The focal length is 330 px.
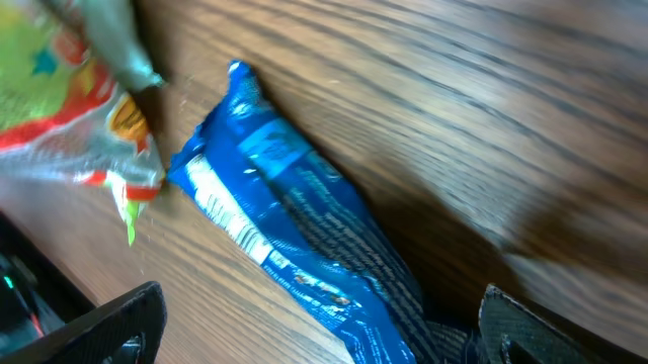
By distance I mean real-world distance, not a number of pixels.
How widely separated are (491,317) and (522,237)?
30 millimetres

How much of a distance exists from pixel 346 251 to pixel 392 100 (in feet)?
0.18

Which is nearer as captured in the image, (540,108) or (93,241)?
(540,108)

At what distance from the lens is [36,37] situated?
11.6 centimetres

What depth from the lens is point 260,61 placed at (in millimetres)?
133

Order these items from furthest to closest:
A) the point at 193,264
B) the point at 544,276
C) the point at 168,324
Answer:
the point at 168,324, the point at 193,264, the point at 544,276

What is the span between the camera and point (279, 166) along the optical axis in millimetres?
123

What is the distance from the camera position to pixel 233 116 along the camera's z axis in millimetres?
128

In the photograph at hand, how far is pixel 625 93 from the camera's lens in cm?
8.0

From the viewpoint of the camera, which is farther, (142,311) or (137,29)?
(137,29)

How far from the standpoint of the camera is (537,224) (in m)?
0.10

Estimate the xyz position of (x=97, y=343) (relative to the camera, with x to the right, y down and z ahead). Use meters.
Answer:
(-0.047, 0.034, 0.068)

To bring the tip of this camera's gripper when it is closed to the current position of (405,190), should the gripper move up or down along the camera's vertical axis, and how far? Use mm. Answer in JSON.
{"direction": "up", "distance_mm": 31}

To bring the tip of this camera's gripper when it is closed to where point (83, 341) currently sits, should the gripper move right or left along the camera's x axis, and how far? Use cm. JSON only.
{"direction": "left", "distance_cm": 4.6}

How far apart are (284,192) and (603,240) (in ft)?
0.32

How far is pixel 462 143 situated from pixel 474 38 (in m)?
0.03

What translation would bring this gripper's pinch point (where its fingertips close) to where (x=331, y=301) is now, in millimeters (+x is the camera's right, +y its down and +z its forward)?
(4, 7, 19)

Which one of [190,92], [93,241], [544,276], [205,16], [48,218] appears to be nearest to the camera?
[544,276]

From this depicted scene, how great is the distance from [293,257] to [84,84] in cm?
11.2

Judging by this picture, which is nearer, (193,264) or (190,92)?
(190,92)

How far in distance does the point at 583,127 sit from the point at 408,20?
0.187 ft

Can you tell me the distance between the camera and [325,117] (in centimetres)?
12.6

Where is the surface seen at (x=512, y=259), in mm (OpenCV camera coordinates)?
(63, 26, 107)

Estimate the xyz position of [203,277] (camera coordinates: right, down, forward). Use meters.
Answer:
(-0.077, 0.063, 0.213)

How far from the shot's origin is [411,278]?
12.1cm

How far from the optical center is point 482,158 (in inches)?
4.02

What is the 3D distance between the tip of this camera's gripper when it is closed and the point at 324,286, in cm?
1.9
